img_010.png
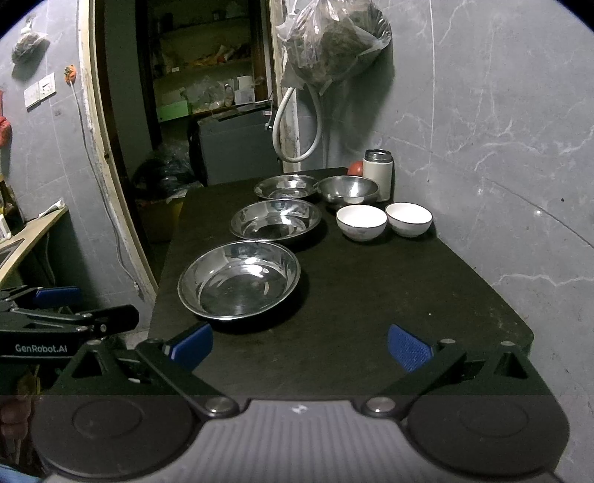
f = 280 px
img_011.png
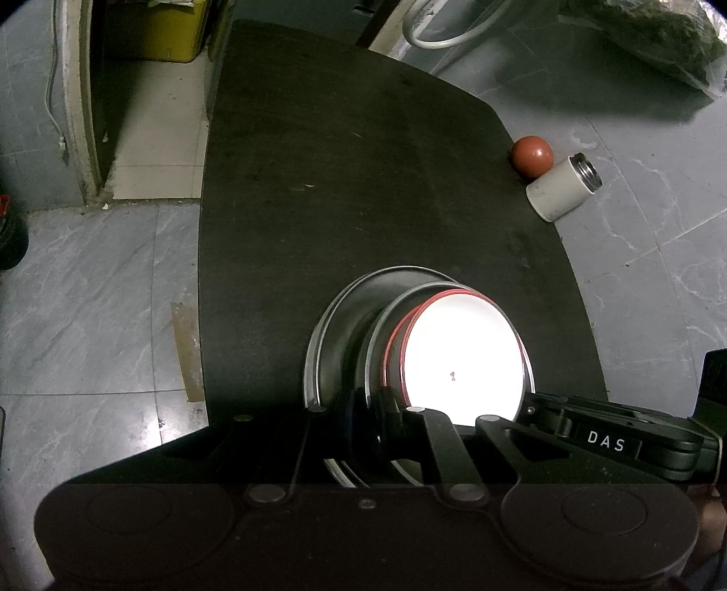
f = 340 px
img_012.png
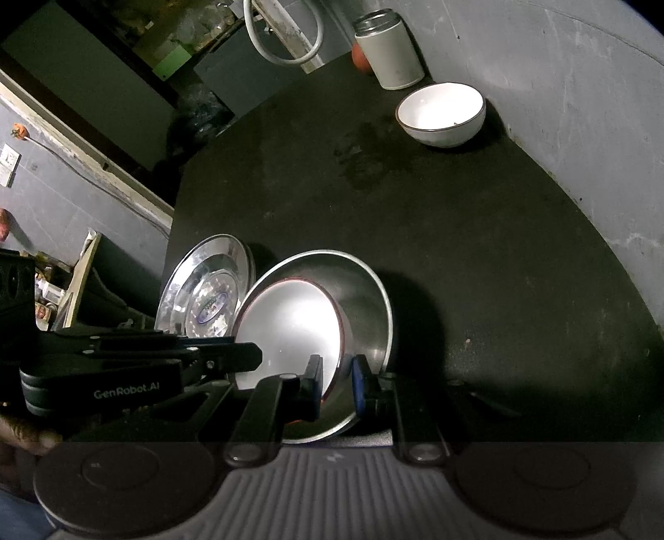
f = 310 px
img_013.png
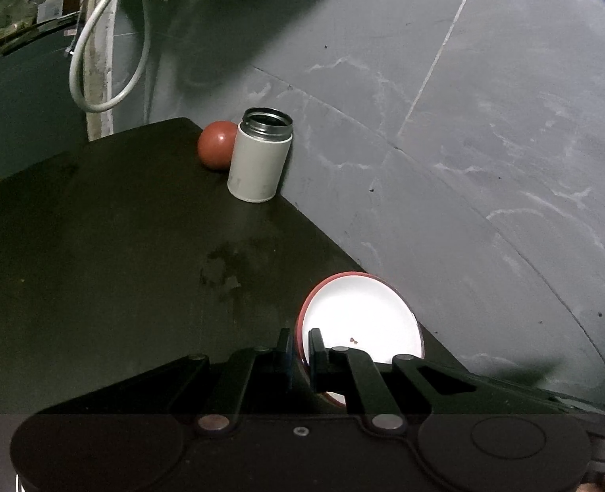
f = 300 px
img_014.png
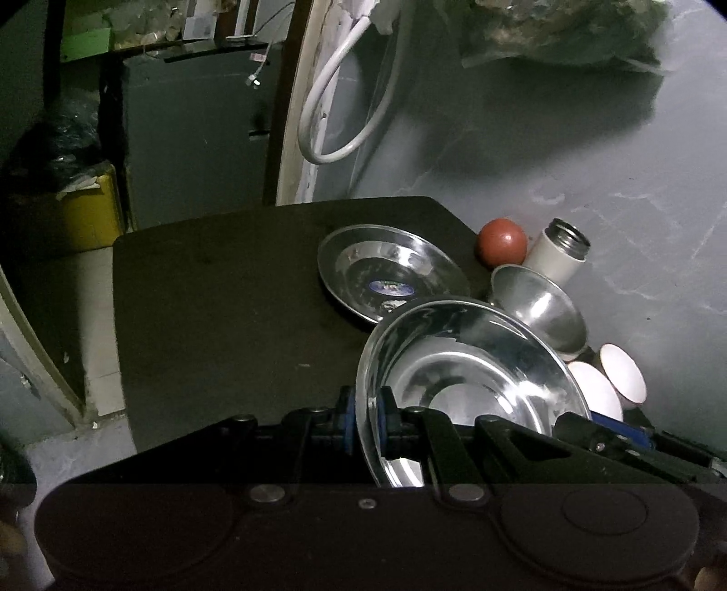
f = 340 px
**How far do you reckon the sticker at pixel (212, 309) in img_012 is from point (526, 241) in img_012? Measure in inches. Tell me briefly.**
It comes to 11.9in.

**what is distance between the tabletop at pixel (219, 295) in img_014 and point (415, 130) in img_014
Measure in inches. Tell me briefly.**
I get 18.1in.

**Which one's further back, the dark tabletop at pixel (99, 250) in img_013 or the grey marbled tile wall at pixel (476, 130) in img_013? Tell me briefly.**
The dark tabletop.

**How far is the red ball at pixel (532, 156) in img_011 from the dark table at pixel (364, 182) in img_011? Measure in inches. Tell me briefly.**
Approximately 11.2in.

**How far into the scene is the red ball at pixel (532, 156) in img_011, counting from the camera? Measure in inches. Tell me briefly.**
15.4in, roughly.

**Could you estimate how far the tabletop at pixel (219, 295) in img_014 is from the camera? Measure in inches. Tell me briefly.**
Maybe 11.3in.

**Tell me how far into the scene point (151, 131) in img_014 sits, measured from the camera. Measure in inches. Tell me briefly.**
Point (151, 131) in img_014 sits about 26.2in away.

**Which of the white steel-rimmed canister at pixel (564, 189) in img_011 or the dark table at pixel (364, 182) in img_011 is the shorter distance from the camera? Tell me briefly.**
It looks like the dark table is nearer.

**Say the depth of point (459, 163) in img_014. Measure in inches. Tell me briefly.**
That's 19.2in.

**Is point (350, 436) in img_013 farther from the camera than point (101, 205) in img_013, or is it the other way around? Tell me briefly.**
Point (101, 205) in img_013, by depth.

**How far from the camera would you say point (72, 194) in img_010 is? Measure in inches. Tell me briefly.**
Around 30.7in.

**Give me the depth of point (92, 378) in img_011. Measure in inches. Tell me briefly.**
The depth is 26.1in.

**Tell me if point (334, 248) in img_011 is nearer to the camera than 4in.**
no

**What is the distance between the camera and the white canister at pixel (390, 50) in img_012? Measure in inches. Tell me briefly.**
About 11.5in.

